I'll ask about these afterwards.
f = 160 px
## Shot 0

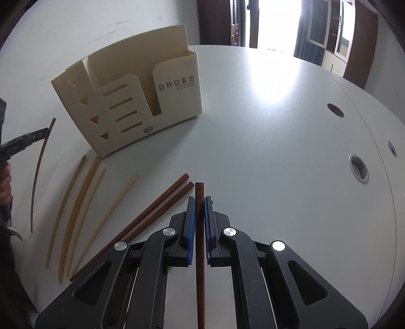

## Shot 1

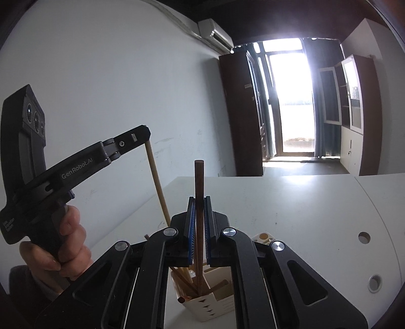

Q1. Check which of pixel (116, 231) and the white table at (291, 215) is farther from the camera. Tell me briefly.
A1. Pixel (116, 231), by depth.

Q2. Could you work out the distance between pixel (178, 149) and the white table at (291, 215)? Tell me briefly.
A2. My estimate is 0.946 m.

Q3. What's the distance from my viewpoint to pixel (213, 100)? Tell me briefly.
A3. 1.750 m.

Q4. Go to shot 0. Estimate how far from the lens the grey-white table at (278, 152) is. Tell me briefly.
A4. About 0.206 m from the camera.

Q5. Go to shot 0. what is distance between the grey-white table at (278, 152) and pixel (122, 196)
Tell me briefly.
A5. It's about 0.225 m.

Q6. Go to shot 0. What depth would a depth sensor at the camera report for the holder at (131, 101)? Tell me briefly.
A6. It's roughly 0.182 m from the lens.

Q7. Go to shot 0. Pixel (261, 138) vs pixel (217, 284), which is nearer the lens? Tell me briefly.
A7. Pixel (217, 284) is closer to the camera.

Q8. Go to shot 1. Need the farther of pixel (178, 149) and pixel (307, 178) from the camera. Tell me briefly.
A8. Pixel (178, 149) is further.

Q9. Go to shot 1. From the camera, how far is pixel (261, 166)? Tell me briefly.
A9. Roughly 2.206 m.

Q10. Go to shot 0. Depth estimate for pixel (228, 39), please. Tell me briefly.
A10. About 1.518 m.

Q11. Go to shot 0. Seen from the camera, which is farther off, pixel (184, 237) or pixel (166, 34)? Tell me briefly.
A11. Pixel (166, 34) sits farther back.

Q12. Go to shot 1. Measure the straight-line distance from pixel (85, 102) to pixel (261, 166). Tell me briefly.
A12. The distance is about 2.217 m.

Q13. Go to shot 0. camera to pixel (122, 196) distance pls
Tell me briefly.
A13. Maybe 0.184 m.

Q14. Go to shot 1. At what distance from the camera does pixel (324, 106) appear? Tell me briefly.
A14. The depth is 1.993 m.

